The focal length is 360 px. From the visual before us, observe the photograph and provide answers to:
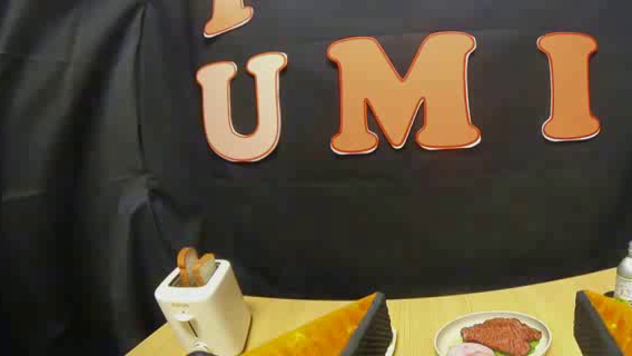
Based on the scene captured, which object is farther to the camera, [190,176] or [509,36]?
[190,176]

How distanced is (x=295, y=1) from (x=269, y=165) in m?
0.499

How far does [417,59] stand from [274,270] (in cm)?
75.1

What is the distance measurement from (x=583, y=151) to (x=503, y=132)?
8.62 inches

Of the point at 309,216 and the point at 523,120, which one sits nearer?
the point at 523,120

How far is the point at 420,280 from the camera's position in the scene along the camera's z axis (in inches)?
34.95

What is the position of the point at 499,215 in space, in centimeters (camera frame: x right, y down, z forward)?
(43.5, 11.1, 80.0)

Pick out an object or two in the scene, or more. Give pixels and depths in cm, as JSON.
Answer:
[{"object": "white toaster", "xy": [204, 309], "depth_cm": 58.3}]

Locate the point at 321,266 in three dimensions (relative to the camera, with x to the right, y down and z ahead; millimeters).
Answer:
(-1, 268, 969)

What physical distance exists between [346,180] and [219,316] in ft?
1.611

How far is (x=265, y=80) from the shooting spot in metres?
0.950

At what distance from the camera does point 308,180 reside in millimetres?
944

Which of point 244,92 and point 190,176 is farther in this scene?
point 190,176

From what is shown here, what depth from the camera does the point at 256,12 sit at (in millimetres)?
942

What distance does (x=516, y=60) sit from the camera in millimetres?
730

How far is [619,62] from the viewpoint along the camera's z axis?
633 mm

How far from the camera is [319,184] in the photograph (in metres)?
0.935

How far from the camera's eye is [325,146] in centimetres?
91.6
